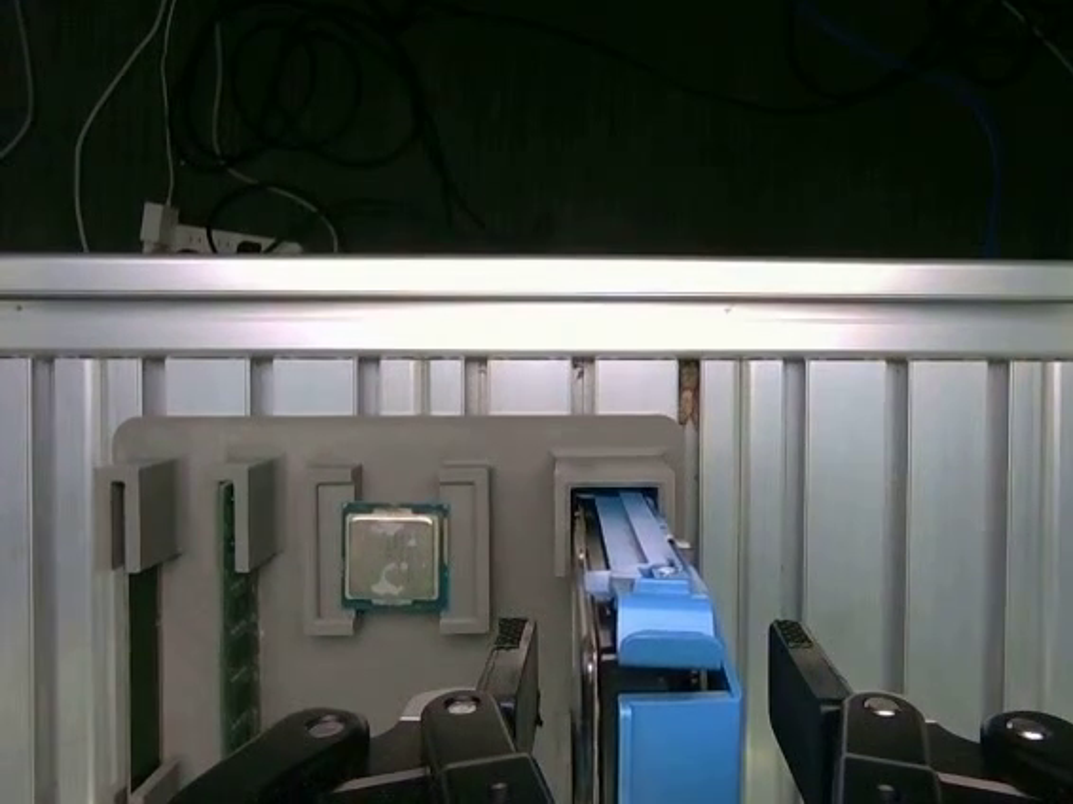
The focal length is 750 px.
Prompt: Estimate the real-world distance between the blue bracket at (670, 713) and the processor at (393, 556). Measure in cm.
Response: 16.1 cm

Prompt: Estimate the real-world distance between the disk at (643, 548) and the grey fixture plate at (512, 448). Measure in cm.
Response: 11.0 cm

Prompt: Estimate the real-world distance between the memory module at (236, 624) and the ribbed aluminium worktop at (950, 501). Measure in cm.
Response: 26.2 cm

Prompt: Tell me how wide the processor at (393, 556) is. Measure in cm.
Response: 3.7 cm

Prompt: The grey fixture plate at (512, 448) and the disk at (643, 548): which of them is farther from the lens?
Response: the grey fixture plate

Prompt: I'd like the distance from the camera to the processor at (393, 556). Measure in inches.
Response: 10.2 in

